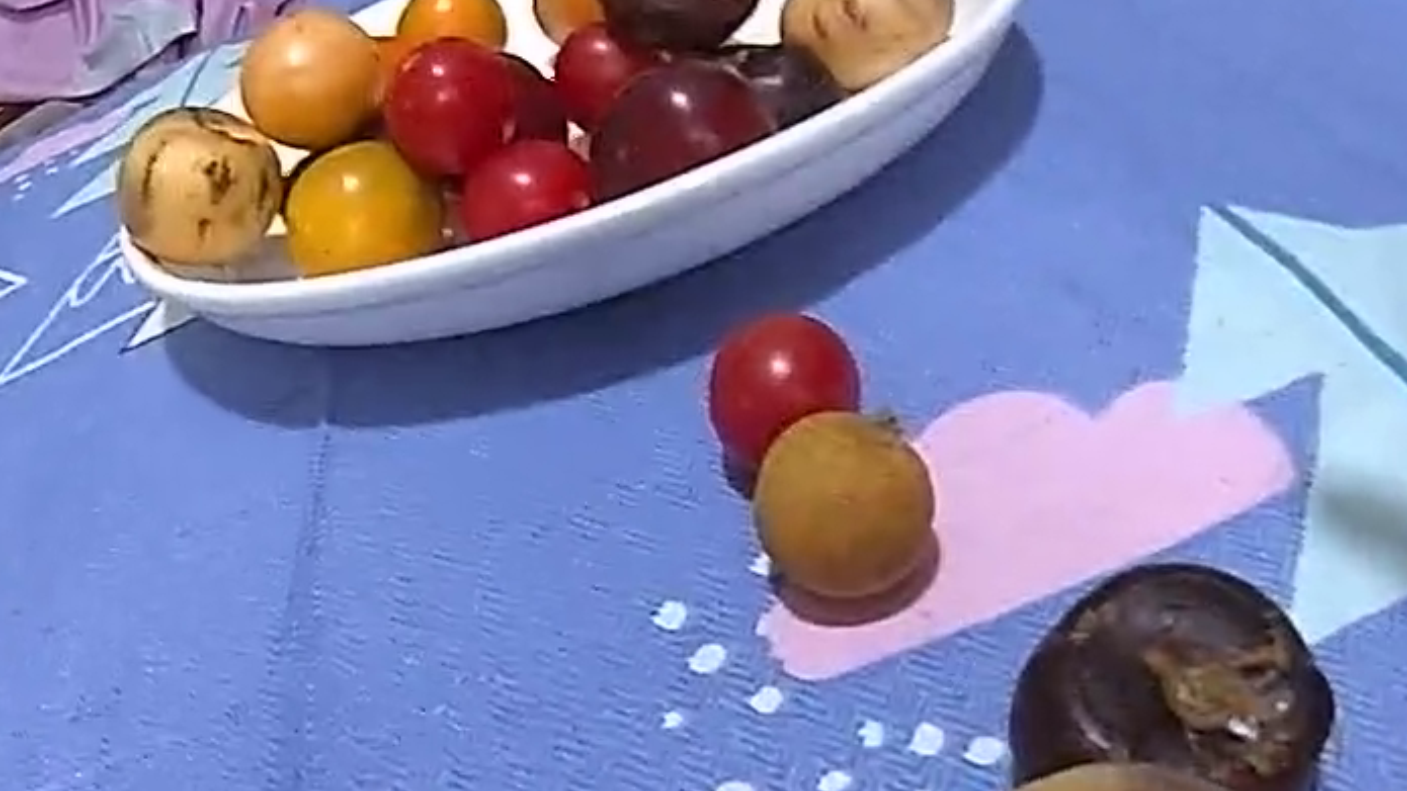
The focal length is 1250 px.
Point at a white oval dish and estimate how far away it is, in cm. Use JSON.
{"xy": [713, 211], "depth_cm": 23.0}
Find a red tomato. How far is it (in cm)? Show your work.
Pixel: (782, 387)
Edges: (711, 431), (842, 338)
Apparent size = √((842 − 711)² + (431 − 338)²) = 161 px
Real size ≈ 2.6 cm
Distance from the camera = focal length × real size ÷ apparent size = 1250 × 2.6 ÷ 161 = 20.2 cm
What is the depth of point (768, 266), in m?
0.27
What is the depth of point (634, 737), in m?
0.18
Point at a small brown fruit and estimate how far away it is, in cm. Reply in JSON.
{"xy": [845, 504], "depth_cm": 17.9}
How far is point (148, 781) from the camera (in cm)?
19.4
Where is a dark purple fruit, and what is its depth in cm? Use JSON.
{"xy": [1169, 696], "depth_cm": 14.3}
